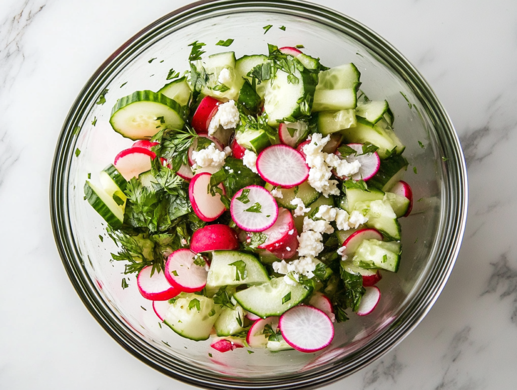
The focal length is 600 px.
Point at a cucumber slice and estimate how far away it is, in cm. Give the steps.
Location: (271, 298)
Opposite edges: (235, 300), (309, 293)
Apparent span = sqrt((309 - 235)^2 + (300 - 293)^2) = 74 px
True span ≈ 3.9 cm
Distance from the camera = focal length * true span / apparent span = 600 * 3.9 / 74 = 31.6 cm
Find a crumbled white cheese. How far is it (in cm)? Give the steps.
Location: (224, 117)
Opposite edges: (208, 133), (236, 106)
Apparent span = sqrt((236 - 208)^2 + (133 - 106)^2) = 39 px
True span ≈ 2.1 cm
Distance from the camera = focal length * true span / apparent span = 600 * 2.1 / 39 = 32.3 cm
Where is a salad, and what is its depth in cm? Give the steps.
Location: (255, 198)
Opposite edges: (110, 123), (400, 260)
Apparent span = sqrt((400 - 110)^2 + (260 - 123)^2) = 321 px
True span ≈ 17.5 cm
Distance from the camera = focal length * true span / apparent span = 600 * 17.5 / 321 = 32.7 cm
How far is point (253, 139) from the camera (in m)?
0.318
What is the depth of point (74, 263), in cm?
36.6
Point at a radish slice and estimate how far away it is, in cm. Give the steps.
Location: (306, 328)
Opposite edges: (280, 319), (333, 338)
Apparent span = sqrt((333 - 280)^2 + (338 - 319)^2) = 56 px
True span ≈ 3.0 cm
Distance from the camera = focal length * true span / apparent span = 600 * 3.0 / 56 = 32.1 cm
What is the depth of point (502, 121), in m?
0.388
